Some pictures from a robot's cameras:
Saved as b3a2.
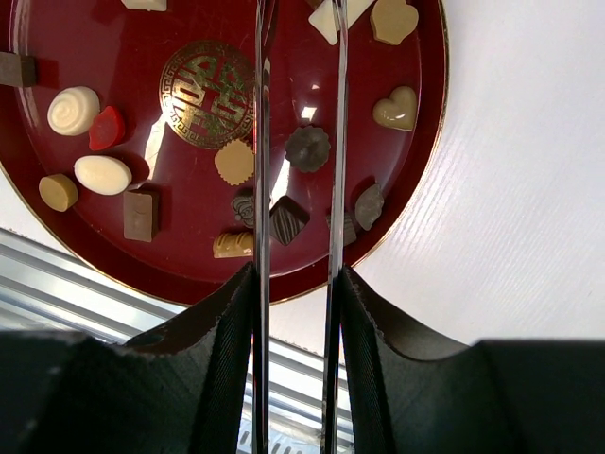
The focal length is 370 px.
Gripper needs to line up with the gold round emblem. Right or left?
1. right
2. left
2
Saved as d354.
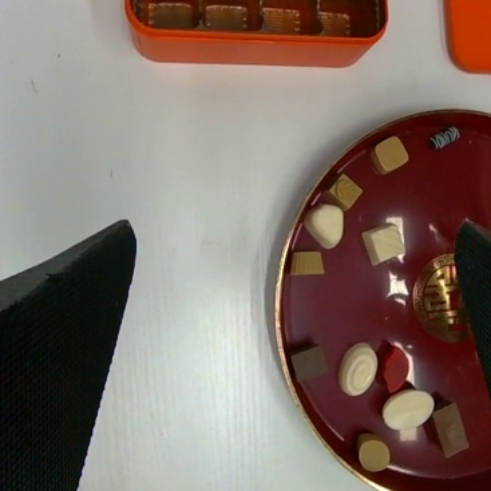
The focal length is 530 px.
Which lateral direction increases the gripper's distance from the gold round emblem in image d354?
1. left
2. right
1
